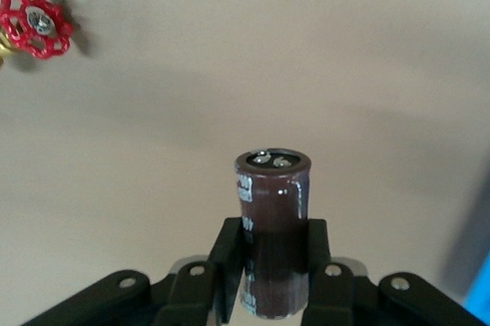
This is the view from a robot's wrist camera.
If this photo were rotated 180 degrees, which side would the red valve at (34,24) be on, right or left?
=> right
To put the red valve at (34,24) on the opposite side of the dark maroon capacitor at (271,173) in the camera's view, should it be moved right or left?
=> right
